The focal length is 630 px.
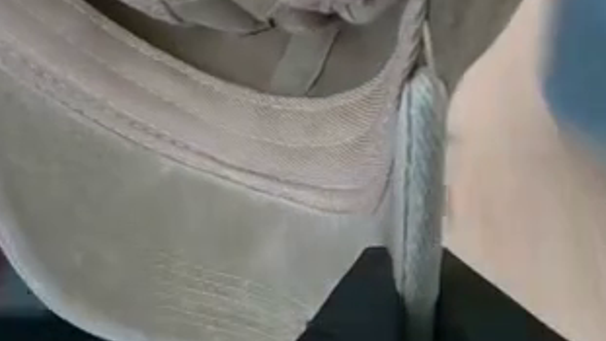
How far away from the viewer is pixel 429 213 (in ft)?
0.286

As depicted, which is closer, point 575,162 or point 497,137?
point 575,162

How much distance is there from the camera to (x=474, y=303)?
0.079m

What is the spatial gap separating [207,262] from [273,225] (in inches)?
0.90

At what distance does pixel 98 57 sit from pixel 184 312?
6.8cm

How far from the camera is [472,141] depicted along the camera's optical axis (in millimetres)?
336

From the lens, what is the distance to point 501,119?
32.4 centimetres

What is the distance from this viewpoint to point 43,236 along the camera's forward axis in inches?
6.63

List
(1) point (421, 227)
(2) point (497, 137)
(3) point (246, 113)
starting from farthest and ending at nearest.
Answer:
(2) point (497, 137), (3) point (246, 113), (1) point (421, 227)

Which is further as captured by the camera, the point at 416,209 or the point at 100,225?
the point at 100,225

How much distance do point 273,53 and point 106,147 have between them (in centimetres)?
5.1

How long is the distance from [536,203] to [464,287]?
23.8 centimetres

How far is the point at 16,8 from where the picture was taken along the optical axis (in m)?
0.152

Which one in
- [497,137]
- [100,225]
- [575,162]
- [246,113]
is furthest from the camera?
[497,137]

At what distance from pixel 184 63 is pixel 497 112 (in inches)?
8.61

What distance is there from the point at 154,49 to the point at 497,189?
0.728 feet

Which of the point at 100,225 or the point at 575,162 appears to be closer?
the point at 100,225

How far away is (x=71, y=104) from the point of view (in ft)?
0.517

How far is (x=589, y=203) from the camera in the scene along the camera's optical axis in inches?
11.15

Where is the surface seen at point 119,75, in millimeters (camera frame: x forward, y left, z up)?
(153, 44, 23)

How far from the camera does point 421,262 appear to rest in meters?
0.086

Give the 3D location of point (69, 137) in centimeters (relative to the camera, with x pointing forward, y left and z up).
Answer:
(16.1, 5.8, 0.8)

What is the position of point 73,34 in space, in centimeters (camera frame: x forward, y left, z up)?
(15.3, 5.5, 3.3)
